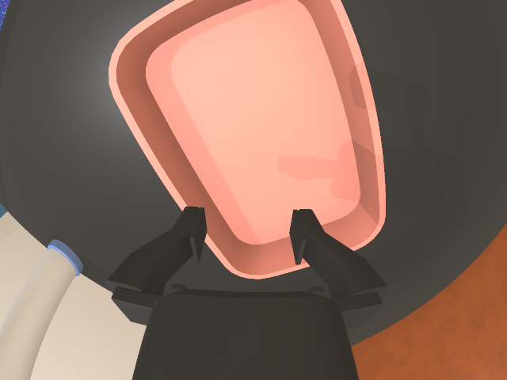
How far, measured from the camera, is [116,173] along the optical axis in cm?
19.9

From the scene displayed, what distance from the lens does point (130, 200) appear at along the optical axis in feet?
0.714

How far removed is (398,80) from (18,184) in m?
0.585

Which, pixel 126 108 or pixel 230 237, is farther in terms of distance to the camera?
pixel 230 237

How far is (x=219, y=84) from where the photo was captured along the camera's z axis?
6.09 inches

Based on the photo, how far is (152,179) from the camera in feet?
0.667

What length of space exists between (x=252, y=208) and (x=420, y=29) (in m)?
0.268

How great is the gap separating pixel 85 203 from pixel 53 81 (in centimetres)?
16.9

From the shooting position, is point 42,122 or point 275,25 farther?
point 42,122

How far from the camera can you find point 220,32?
132 mm

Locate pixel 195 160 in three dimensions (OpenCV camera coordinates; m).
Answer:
(-0.054, -0.028, 0.190)

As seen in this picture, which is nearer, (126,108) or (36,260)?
(126,108)

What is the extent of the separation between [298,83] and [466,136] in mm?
250

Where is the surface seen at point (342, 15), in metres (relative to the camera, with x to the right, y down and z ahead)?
(0.055, -0.109, 0.089)

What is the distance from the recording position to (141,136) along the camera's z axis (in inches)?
5.13

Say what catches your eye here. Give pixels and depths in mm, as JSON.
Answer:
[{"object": "tray", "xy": [256, 122], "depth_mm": 172}]

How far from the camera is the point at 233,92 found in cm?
15.9

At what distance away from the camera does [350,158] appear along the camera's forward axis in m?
0.188
